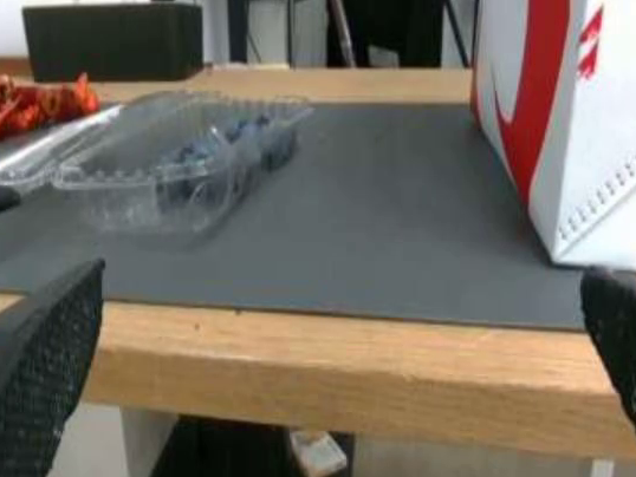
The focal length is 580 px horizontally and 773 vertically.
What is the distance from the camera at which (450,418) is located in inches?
8.34

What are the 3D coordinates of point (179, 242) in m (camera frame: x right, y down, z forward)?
(-0.076, 0.002, 0.313)

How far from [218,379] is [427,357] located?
0.081 meters

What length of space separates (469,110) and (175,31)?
407 millimetres

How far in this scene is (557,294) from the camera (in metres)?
0.255

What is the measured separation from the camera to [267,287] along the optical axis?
0.265 meters

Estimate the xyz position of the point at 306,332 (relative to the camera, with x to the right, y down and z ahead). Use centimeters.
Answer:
(-0.5, 2.9, 23.5)

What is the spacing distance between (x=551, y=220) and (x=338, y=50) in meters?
2.655

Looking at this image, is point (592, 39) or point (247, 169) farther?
point (247, 169)

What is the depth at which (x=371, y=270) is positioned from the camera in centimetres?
27.8

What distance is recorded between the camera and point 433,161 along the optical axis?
1.415ft

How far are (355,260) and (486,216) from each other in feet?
0.300

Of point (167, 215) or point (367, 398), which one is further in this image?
point (167, 215)

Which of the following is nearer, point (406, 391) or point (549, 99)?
point (406, 391)

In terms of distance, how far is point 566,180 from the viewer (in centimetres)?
26.5

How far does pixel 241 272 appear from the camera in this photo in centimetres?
28.1

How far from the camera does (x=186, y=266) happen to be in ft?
0.940

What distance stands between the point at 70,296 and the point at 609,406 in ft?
0.571

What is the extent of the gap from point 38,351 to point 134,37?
0.744 metres

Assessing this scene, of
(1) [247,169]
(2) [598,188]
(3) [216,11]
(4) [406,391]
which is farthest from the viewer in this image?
(3) [216,11]

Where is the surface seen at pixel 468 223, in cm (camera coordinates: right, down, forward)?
(8.5, -0.6, 32.8)

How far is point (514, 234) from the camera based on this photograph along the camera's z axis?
313mm

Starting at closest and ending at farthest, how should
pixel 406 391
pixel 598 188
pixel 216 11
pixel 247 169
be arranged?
pixel 406 391, pixel 598 188, pixel 247 169, pixel 216 11
